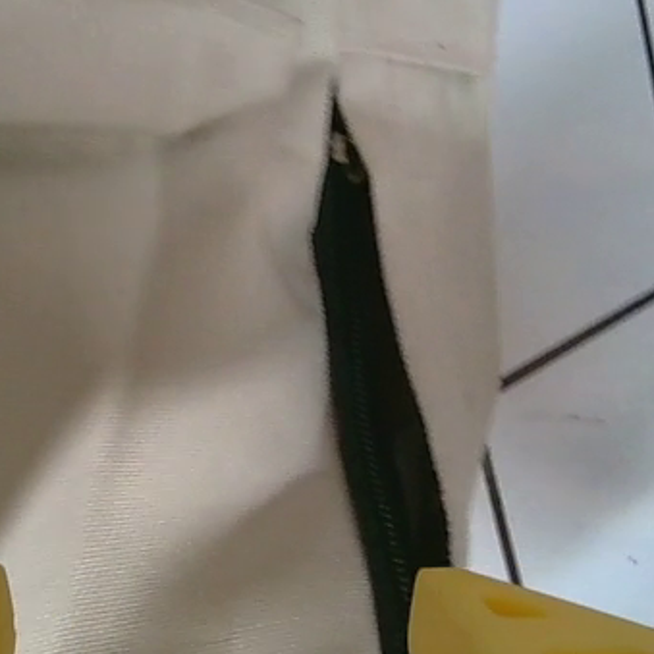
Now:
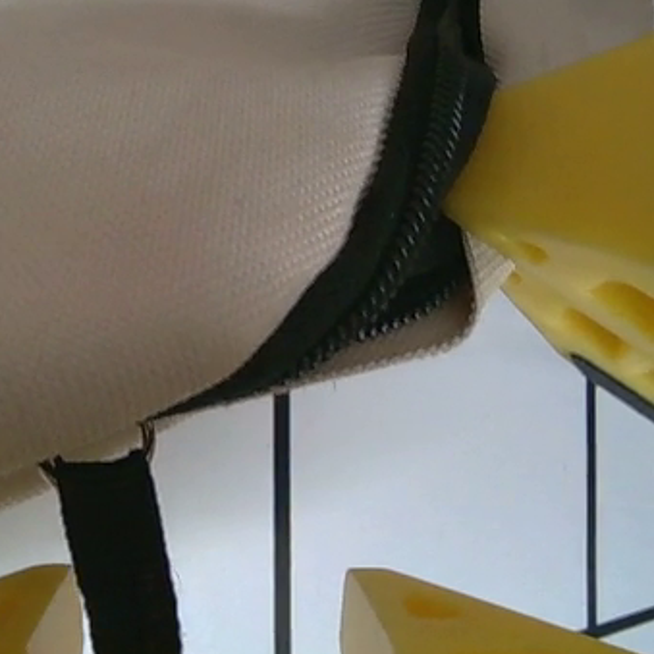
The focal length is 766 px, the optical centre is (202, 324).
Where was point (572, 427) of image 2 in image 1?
[488, 572]
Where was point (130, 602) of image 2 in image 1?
moved
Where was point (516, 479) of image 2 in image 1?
hidden
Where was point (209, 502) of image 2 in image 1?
out of view
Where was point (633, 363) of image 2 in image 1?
out of view
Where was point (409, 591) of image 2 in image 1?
on the gripper
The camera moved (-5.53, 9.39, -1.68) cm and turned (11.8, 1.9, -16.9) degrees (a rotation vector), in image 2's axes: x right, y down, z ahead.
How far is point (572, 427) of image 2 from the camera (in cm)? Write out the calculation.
Same point in image 1: (488, 572)
Lens distortion: small
Without the rotation = (488, 572) rotated by (-11.8, -1.9, 16.9) degrees = (372, 835)
Parallax in y = 835 - 427 = 408 px
Pixels from centre = 835 - 324 = 511 px
Depth = (focal length * move down - pixels from centre * move ahead) / parallax = (766 * 9.39 - 511 * (-1.68)) / 408 = (7192.74 - (-858.48)) / 408 = 8051.22 / 408 = 19.7 cm
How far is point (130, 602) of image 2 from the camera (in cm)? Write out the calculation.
Same point in image 1: it moved, so can't triangulate
Estimated depth ≈ 8.6 cm
